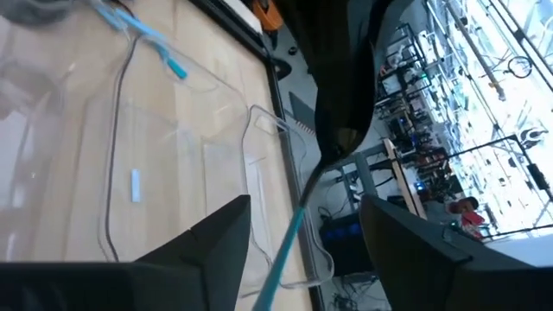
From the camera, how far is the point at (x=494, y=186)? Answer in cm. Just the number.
342
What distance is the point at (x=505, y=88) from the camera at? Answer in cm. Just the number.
375
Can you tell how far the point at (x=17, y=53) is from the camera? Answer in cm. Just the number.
26
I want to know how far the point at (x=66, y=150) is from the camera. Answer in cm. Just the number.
27
